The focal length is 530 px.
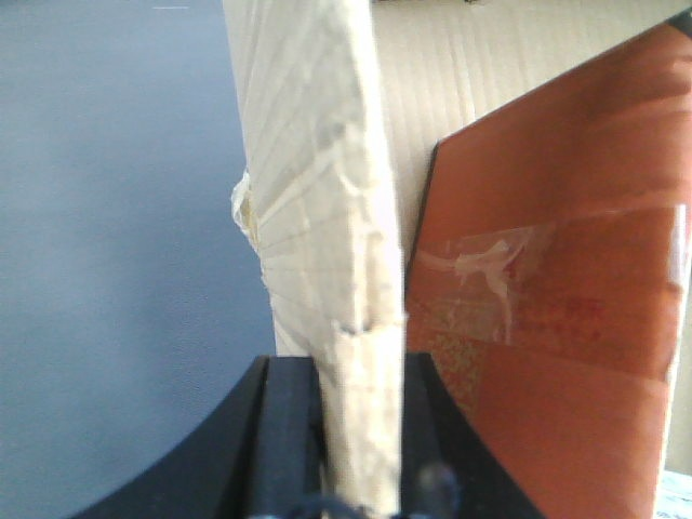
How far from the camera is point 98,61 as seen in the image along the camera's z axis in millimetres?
633

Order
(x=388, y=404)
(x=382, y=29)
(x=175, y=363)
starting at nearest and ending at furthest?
(x=388, y=404), (x=382, y=29), (x=175, y=363)

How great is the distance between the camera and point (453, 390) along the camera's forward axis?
8.57 inches

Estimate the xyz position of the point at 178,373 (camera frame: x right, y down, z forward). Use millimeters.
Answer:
(-139, 125, 485)

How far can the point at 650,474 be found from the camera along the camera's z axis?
0.439 ft

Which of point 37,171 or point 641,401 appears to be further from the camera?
point 37,171

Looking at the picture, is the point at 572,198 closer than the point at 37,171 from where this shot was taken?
Yes

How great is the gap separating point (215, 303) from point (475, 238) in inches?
13.72

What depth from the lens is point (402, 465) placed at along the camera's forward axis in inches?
3.04

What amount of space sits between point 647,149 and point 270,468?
0.135 metres

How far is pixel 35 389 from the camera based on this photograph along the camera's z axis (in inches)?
17.47

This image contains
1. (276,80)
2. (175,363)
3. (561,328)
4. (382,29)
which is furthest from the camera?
(175,363)

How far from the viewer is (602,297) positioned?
15.4cm

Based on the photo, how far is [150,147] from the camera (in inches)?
23.55

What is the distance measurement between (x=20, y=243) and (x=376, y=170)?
1.723ft

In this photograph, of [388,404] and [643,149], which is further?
[643,149]

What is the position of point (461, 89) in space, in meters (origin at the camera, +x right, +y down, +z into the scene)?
(0.067, -0.077, 0.281)

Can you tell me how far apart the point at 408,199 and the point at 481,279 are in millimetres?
78

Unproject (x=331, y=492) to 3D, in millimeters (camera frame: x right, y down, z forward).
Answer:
(0, 42, 87)

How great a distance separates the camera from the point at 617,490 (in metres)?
0.139

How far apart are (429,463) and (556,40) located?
0.283 m

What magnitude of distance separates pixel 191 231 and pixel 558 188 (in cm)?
43.1

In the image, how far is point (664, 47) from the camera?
0.505 ft
